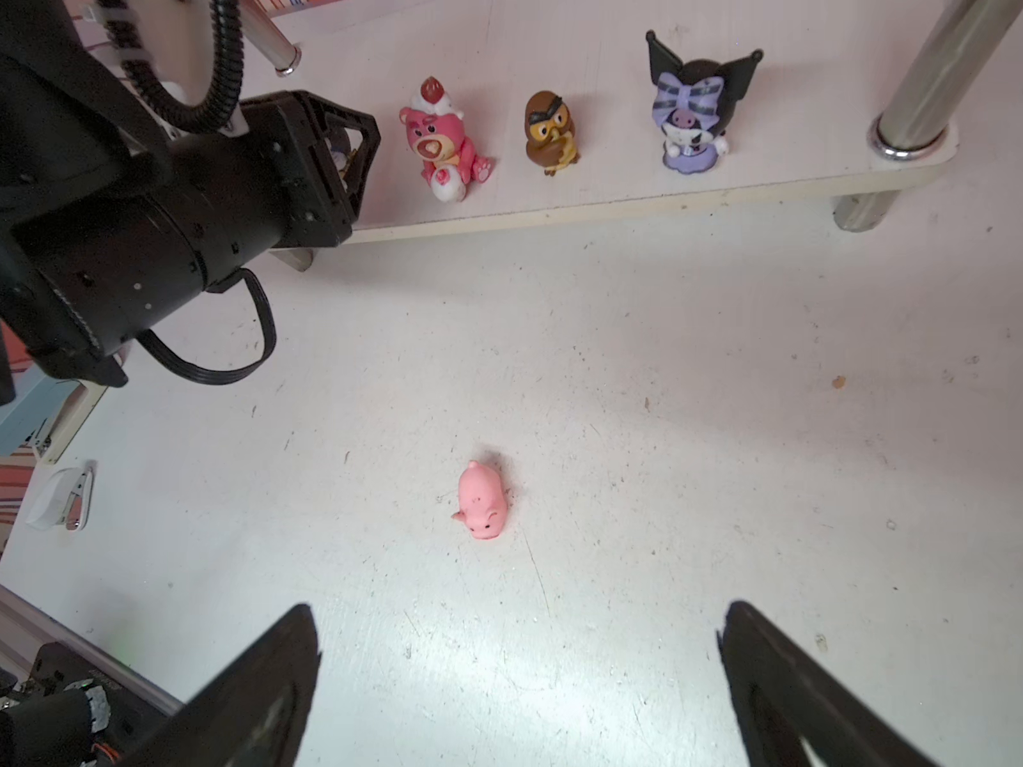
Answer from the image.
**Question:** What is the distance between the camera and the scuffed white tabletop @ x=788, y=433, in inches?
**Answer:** Looking through the camera, the scuffed white tabletop @ x=788, y=433 is about 10.4 in away.

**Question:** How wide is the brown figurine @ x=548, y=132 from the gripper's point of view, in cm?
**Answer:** A gripper closing on the brown figurine @ x=548, y=132 needs an opening of about 3.0 cm.

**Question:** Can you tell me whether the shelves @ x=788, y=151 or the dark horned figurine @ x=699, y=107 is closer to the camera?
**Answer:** Out of the shelves @ x=788, y=151 and the dark horned figurine @ x=699, y=107, closest to the camera is the dark horned figurine.

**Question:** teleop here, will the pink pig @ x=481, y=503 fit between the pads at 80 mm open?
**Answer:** yep

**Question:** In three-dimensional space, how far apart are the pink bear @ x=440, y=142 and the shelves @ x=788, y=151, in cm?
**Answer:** The pink bear @ x=440, y=142 and the shelves @ x=788, y=151 sit about 20.3 cm from each other.

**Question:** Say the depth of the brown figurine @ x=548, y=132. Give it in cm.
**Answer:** Looking through the camera, the brown figurine @ x=548, y=132 is about 25.5 cm away.

